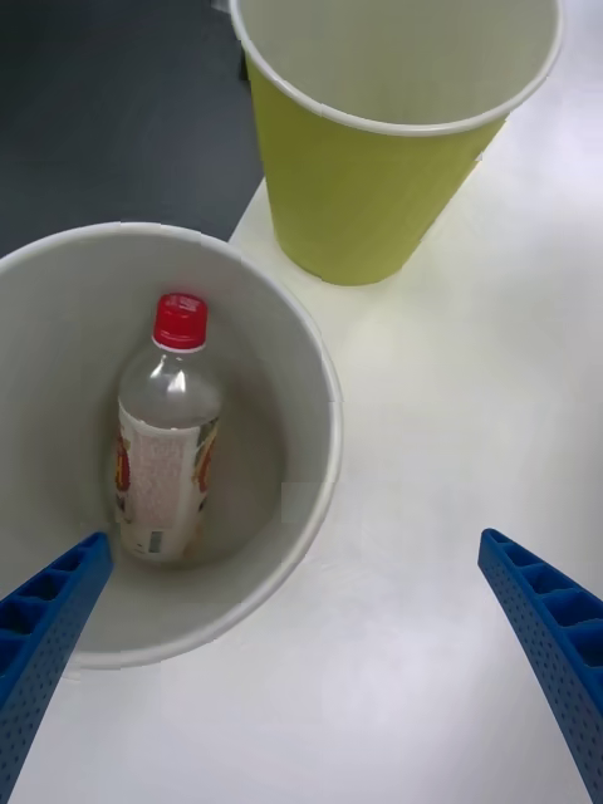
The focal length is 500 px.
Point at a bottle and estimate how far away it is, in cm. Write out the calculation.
Position in the image: (170, 406)
Endpoints: (120, 427), (216, 430)
Size in the image = √((216 − 120)² + (430 − 427)²) = 96 px
Actual size ≈ 6.3 cm
Depth = focal length × actual size / size in the image = 500 × 6.3 / 96 = 32.8 cm
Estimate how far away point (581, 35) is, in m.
0.62
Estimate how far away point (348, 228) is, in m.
0.40
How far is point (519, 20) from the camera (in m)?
0.33
